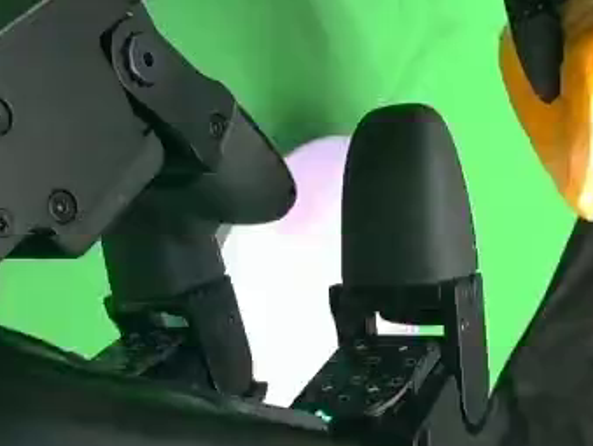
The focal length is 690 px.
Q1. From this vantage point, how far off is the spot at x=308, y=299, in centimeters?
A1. ~36.8 centimeters

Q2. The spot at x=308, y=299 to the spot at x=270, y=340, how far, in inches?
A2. ~1.4 inches

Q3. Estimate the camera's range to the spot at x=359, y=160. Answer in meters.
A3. ~0.125 meters

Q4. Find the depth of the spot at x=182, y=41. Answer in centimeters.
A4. ~28.0 centimeters

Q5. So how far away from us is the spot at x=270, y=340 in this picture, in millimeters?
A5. ~343 millimeters

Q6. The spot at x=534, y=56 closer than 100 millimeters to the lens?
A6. nope

